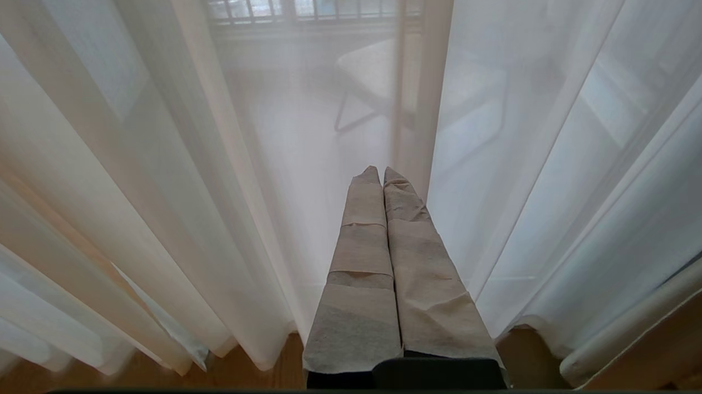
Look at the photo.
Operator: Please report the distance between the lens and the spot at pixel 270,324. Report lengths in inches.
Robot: About 40.9 in from the camera.
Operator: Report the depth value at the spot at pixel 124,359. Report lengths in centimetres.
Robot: Depth: 109.4 cm.
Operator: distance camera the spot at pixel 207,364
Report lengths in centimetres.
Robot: The depth is 108.4 cm.
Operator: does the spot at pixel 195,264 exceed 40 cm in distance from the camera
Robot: Yes.
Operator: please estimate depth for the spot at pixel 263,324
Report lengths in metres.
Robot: About 1.013 m.
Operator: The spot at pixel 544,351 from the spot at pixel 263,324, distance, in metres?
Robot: Best guess: 0.833 m.
